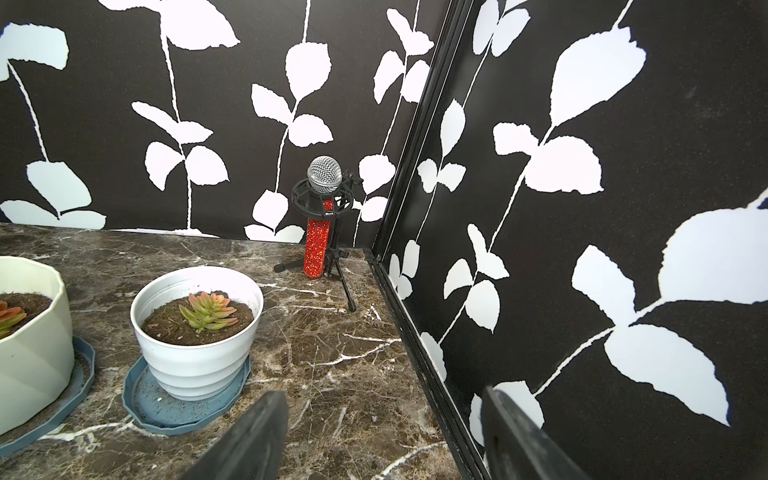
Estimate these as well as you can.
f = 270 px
Whether the red sequinned handle is to the gripper's right. Answer: Nope
In the tool frame, what's the up-or-down component of the offset to the microphone at [324, 172] from the tool axis in centimetres? Answer: Up by 0.3 cm
What is the depth gap between the gripper fingertips and the red sequinned handle, along the approach direction only in centimetres? Answer: 38.6 cm
